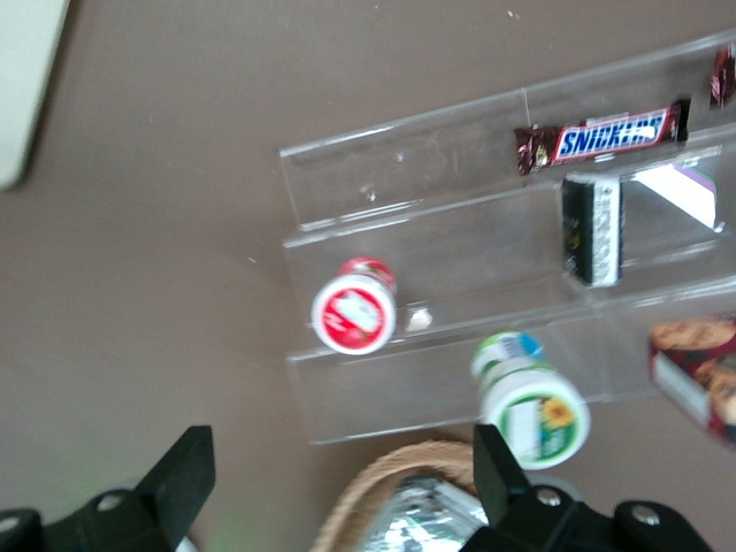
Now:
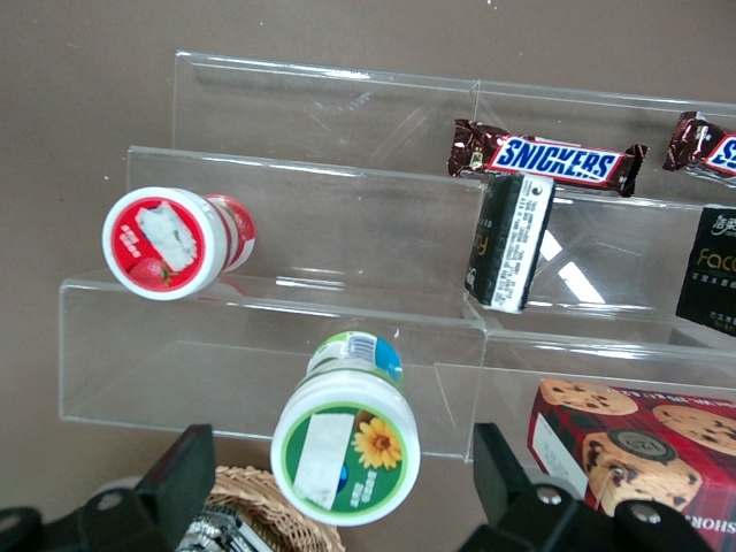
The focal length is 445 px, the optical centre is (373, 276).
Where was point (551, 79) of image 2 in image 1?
[585, 61]
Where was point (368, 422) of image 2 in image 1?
[545, 403]
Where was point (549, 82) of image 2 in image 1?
[583, 64]
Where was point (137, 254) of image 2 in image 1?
[342, 329]
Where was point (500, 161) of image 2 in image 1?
[562, 153]
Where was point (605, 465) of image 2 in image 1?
[716, 388]
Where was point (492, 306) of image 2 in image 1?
[594, 285]
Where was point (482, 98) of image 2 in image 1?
[529, 100]
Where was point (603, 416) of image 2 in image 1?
[706, 350]
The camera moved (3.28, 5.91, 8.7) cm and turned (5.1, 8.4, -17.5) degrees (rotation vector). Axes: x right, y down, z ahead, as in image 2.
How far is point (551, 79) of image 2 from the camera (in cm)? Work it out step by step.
In image 1: (585, 61)
Lens distortion: small
Corrected for the turn = (585, 61) rotated by (-5.1, -8.4, 17.5) degrees = (548, 176)
Shift in y = 176 - 79 = 97 px
Pixels from centre = 176 - 276 = -100 px
Depth = (focal length * move down - pixels from centre * move ahead) / shift = (445 * 5.91 - (-100) * 8.7) / 97 = (2629.95 - (-870)) / 97 = 3499.95 / 97 = 36.1 cm
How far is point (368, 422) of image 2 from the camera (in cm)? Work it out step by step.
In image 1: (545, 403)
Lens distortion: small
Corrected for the turn = (545, 403) rotated by (-5.1, -8.4, 17.5) degrees = (428, 477)
Shift in x = 428 - 368 = 60 px
Pixels from centre = 428 - 373 = 55 px
Depth = (focal length * move right - pixels from centre * move ahead) / shift = (445 * 3.28 - 55 * 8.7) / 60 = (1459.6 - 478.5) / 60 = 981.1 / 60 = 16.4 cm
